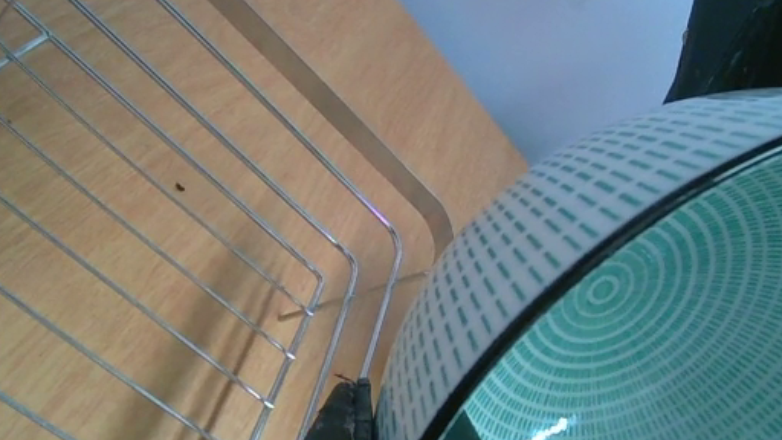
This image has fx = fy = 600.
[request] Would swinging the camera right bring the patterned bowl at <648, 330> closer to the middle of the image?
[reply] yes
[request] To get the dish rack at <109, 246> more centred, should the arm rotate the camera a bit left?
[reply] yes
